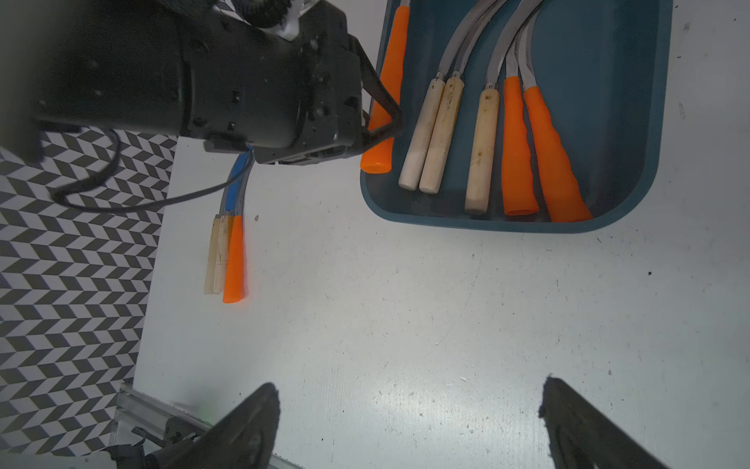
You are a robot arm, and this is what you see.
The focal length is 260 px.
Query: How far left or right should I steer the arm to line up with the blue tray located at x=600, y=51? Tell me briefly.
Result: Estimate: 204 mm right.
Query: How far does the hand have to reach forward to get level with the blue tray located at x=600, y=51? Tell me briefly.
Result: 245 mm in the pointing direction.
Query: How big a vertical shift, in the end effector's frame, aims the gripper at the blue tray located at x=600, y=51? Tell me briefly.
Result: The blue tray located at x=600, y=51 is 127 mm up.
